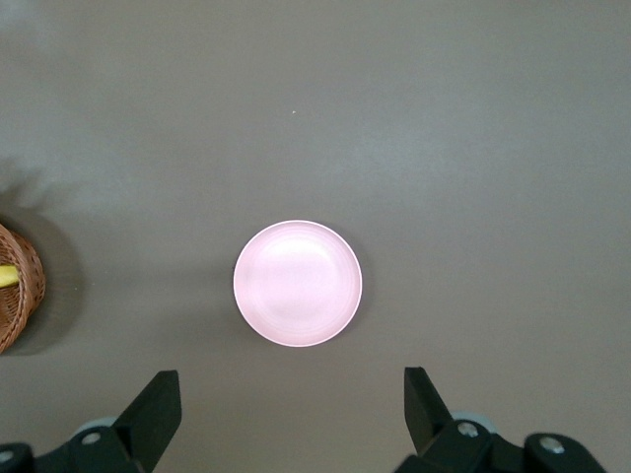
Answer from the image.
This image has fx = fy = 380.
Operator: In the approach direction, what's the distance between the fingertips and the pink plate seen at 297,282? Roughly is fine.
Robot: Close to 43cm.
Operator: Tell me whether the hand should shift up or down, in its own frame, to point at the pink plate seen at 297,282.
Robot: It's down.
